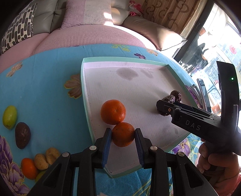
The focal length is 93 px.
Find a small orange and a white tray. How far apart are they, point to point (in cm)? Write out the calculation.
Small orange: pixel (123, 134), depth ≈ 11.7 cm
White tray: pixel (135, 90), depth ≈ 20.9 cm
Offset in the image plane ≈ 7.9 cm
Depth offset = 20.9 - 11.7 = 9.2 cm
Distance = √(offset in the image plane² + depth offset²) = √(7.9² + 9.2²) = 12.1 cm
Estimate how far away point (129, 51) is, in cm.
31.7
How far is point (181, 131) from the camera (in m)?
0.190
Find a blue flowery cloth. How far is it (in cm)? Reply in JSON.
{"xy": [45, 84], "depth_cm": 15.2}
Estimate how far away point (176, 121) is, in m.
0.103
